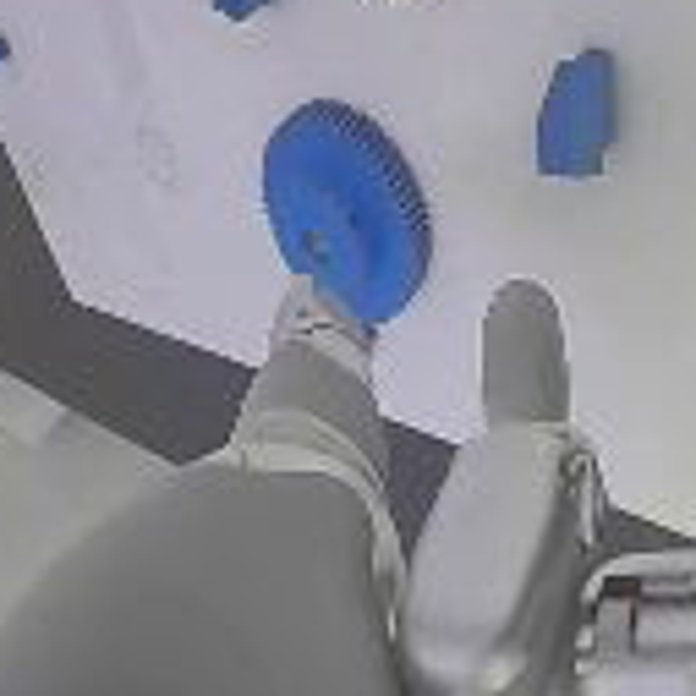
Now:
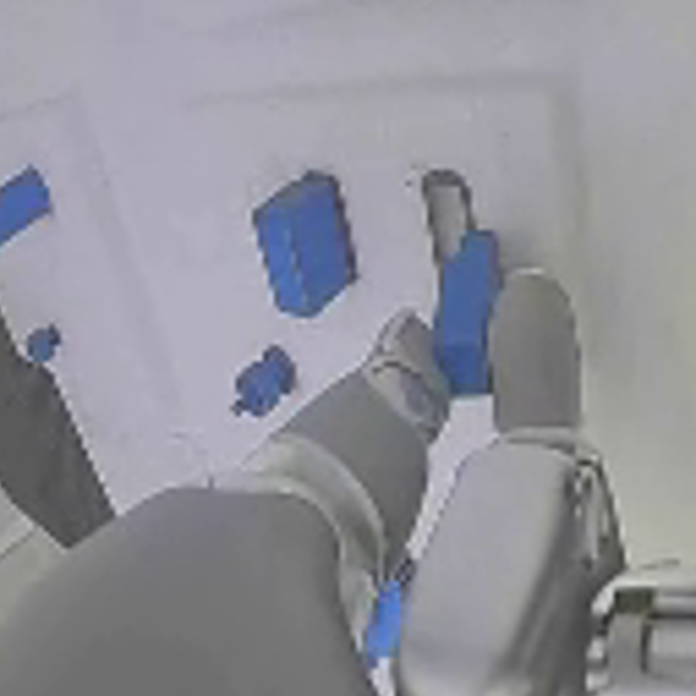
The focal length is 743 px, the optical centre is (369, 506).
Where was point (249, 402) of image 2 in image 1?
[230, 9]
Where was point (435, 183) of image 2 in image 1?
out of view
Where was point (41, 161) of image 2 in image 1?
out of view
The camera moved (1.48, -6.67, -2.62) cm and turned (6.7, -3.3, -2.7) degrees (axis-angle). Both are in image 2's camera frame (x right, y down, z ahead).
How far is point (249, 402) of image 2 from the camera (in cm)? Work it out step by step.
Same point in image 1: (230, 9)
Lens distortion: too large to triangulate
Estimated depth ~ 22.3 cm
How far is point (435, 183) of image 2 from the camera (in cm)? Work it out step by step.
Same point in image 1: out of view, so can't triangulate
Estimated depth ~ 14.2 cm
